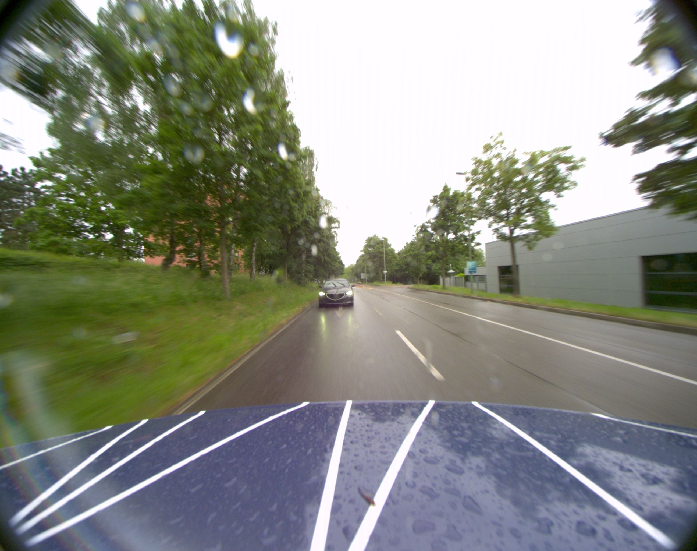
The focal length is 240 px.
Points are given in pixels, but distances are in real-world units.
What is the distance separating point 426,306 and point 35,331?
1322cm

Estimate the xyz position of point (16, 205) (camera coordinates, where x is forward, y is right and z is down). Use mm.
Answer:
(26453, -36039, -7806)

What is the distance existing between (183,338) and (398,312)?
316 inches

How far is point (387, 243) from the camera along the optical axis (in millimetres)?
52123

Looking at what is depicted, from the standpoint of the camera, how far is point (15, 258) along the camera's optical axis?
12.0 meters

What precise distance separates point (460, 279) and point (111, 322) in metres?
39.3

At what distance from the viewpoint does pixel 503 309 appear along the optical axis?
11178 millimetres

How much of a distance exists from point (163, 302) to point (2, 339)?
352cm

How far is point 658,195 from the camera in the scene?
277 inches

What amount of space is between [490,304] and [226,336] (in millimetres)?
12652

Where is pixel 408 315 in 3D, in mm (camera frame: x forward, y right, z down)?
(10239, 2444, 1560)

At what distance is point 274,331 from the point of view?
25.1ft

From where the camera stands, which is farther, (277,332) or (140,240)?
(140,240)

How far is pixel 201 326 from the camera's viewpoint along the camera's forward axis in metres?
7.73

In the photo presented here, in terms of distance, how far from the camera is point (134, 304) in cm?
671

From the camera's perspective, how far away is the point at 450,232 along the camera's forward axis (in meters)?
21.2

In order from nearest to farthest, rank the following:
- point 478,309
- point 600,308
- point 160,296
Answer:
1. point 160,296
2. point 478,309
3. point 600,308

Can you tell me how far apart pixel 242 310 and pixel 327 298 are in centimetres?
398

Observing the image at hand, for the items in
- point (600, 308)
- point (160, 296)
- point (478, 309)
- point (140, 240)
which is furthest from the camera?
point (140, 240)

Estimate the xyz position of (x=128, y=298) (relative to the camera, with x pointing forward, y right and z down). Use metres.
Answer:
(6.94, -6.28, 0.58)

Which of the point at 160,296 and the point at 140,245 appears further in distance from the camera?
the point at 140,245

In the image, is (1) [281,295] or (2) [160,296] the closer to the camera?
(2) [160,296]

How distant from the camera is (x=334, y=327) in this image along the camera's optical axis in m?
8.21
